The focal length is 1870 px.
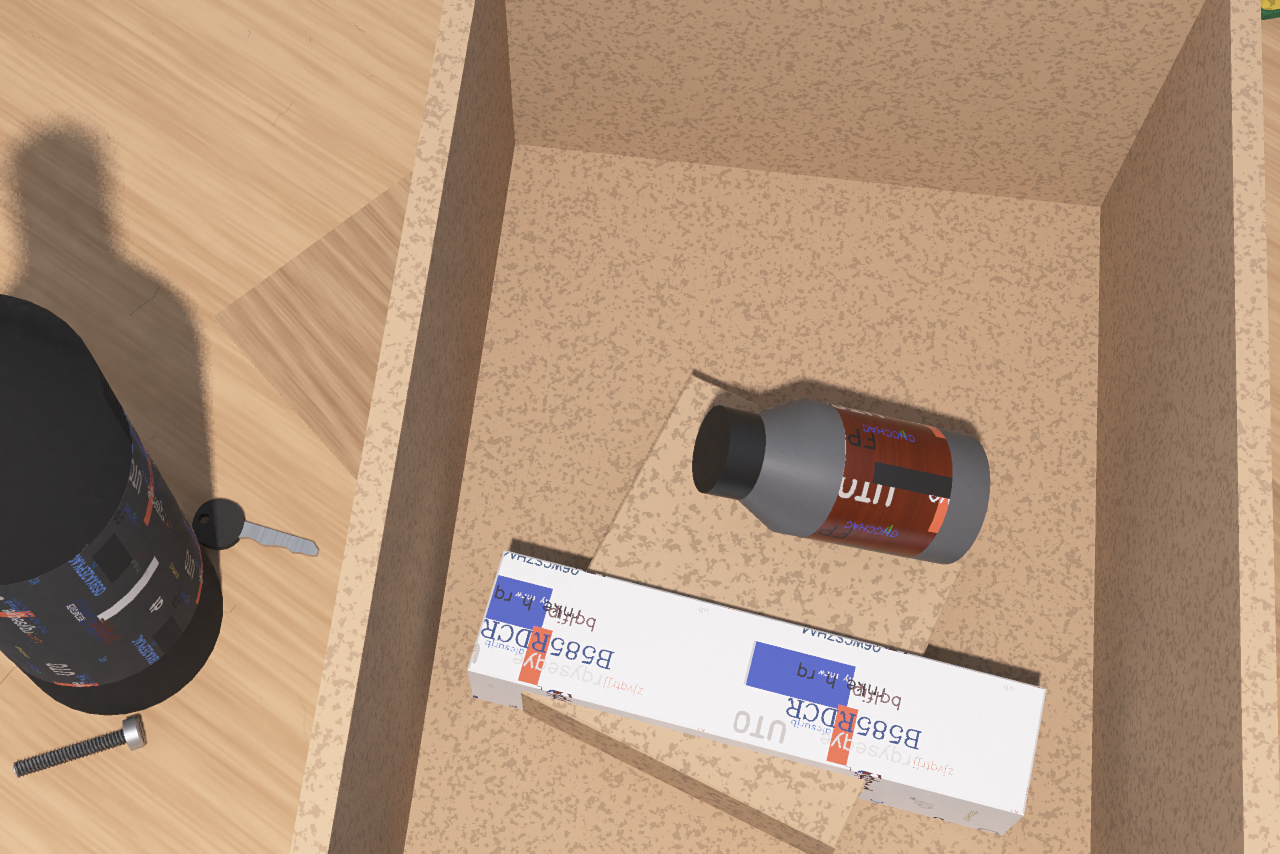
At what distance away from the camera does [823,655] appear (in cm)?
64.8

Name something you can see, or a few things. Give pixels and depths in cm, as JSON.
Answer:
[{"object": "key", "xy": [236, 528], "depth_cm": 70.1}, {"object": "box", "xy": [763, 689], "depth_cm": 64.3}]

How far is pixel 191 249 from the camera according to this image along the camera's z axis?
750 millimetres

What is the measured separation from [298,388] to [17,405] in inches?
9.44

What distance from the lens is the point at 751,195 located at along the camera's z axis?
0.76 metres

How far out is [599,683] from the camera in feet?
2.11

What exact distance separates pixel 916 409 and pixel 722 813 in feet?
0.57

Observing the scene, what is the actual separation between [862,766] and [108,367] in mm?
328

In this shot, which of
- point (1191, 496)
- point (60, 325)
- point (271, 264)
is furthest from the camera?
point (271, 264)

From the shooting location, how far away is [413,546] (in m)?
0.59

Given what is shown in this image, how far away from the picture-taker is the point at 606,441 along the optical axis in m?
0.72

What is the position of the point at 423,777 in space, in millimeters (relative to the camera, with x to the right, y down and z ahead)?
(-77, 125, 667)

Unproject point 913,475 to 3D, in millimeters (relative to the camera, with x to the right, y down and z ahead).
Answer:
(91, 16, 627)

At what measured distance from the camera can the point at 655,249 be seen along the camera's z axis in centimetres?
75.1

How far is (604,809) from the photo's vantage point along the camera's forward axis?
0.66 metres

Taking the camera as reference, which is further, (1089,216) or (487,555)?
(1089,216)

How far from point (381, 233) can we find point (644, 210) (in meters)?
0.11

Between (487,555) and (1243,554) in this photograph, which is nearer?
(1243,554)
